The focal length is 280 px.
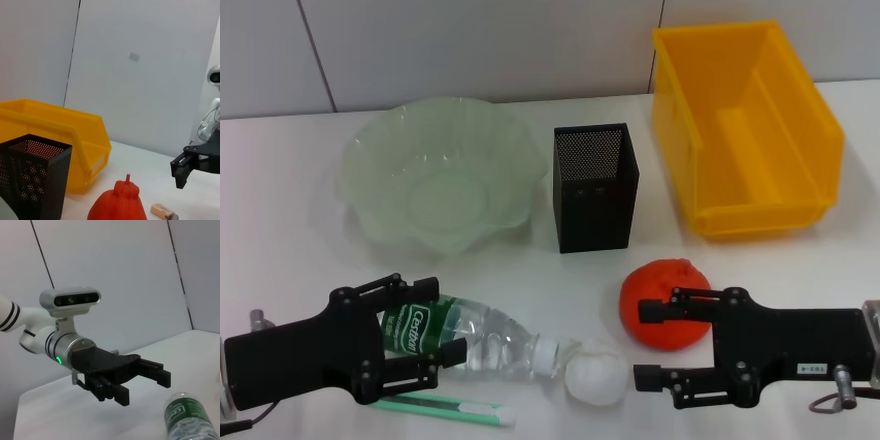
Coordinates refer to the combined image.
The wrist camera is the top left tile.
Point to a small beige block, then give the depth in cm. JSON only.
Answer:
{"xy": [162, 212], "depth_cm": 45.4}

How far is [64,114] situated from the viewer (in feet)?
1.892

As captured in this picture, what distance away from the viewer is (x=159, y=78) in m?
0.816

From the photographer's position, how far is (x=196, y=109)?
0.803 m

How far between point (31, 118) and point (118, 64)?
1.444ft

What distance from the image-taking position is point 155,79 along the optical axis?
0.819 meters

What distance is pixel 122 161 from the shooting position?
2.269 ft

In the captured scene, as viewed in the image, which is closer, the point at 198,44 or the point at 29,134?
the point at 29,134

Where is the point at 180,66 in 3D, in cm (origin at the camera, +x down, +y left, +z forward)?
(-12.3, -19.7, 79.9)

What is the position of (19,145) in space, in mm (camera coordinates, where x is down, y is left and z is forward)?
(48, 124, 376)

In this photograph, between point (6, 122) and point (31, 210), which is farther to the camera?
point (6, 122)

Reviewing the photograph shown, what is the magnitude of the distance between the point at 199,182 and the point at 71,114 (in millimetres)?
333

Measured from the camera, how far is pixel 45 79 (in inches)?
29.92

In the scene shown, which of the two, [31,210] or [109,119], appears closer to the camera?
[31,210]

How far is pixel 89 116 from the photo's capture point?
56.7 cm

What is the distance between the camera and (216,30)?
7.542 ft

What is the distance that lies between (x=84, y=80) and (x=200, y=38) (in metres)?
0.355

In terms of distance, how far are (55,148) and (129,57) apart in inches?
20.01
